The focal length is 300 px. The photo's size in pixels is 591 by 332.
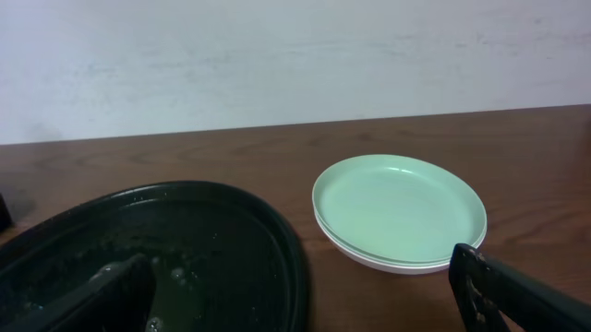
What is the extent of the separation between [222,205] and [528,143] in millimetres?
492

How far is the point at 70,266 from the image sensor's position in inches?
12.79

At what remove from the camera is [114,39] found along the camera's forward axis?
20.66 inches

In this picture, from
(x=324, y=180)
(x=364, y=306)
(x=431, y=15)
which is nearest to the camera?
(x=364, y=306)

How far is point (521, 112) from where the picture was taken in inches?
23.13

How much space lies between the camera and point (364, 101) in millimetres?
593

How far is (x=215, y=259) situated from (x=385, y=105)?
44.4cm

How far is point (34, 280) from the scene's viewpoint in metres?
0.311

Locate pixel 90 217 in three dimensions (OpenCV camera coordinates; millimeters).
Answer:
(-262, 68, 385)

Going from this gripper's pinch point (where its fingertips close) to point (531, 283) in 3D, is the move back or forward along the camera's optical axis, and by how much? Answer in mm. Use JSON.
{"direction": "back", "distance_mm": 28}

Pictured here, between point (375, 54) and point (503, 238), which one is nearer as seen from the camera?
point (503, 238)

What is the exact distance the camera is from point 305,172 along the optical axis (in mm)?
459

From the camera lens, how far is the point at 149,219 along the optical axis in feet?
1.255

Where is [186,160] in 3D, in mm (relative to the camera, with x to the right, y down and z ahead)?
(-185, -7, 523)

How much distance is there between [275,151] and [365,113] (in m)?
0.210

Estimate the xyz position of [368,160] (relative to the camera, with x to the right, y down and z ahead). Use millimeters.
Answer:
(106, -5, 416)

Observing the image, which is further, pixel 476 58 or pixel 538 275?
pixel 476 58

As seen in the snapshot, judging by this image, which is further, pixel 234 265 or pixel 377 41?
pixel 377 41

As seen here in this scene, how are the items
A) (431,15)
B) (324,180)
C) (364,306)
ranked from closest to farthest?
(364,306) < (324,180) < (431,15)

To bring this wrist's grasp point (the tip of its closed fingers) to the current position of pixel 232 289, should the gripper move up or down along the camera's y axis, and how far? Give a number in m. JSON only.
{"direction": "down", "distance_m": 0.084}

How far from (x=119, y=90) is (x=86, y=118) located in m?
0.105

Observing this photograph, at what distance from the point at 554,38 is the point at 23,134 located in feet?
3.460

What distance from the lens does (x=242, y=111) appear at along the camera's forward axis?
600mm

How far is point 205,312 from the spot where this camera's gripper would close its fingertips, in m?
0.212

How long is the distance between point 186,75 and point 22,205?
32.9 cm

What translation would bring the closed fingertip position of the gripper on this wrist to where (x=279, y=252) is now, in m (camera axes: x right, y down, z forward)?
(-0.014, 0.058, 0.224)

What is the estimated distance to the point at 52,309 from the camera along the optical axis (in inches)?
2.46
